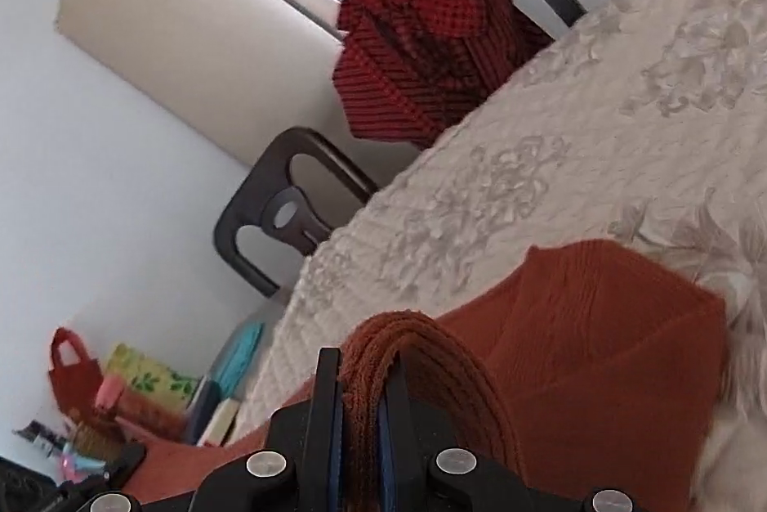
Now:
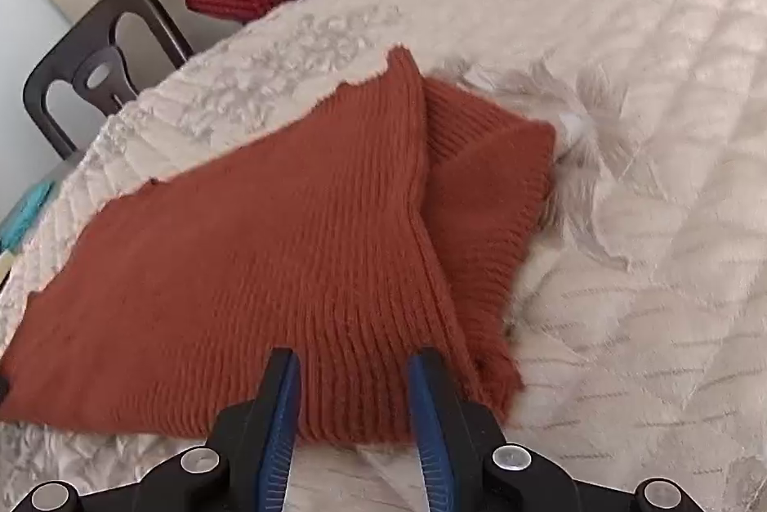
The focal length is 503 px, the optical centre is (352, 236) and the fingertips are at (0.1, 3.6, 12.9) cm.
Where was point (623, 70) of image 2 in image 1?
out of view
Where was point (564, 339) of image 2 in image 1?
[734, 506]
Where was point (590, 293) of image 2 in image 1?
[756, 464]
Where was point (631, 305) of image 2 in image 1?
out of view
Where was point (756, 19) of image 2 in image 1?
out of view
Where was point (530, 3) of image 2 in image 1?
[683, 125]
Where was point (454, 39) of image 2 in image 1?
[623, 181]
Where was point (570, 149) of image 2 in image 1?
[740, 313]
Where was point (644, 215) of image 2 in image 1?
out of view
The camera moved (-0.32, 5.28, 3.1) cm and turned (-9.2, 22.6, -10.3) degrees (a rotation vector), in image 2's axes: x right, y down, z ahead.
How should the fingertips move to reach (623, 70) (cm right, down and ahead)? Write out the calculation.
Same point in image 1: out of view, so can't triangulate
Estimated depth ≈ 17.3 cm
Right of the camera ≈ 10.9 cm
Down from the camera ≈ -6.7 cm
Offset = (right, down, depth) − fingertips = (10.9, -6.7, 17.3) − (0.1, 3.6, 12.9) = (10.8, -10.3, 4.4) cm
Is that point where the fingertips would close? no
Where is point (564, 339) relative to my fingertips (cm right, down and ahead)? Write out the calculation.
Same point in image 1: (734, 506)
Lens distortion: too large to triangulate
Estimated depth ≈ 12.4 cm
Right of the camera ≈ 5.7 cm
Down from the camera ≈ 2.7 cm
Offset = (right, down, depth) − fingertips = (5.7, 2.7, 12.4) − (0.1, 3.6, 12.9) = (5.6, -0.9, -0.5) cm
Is that point where the fingertips would close? no
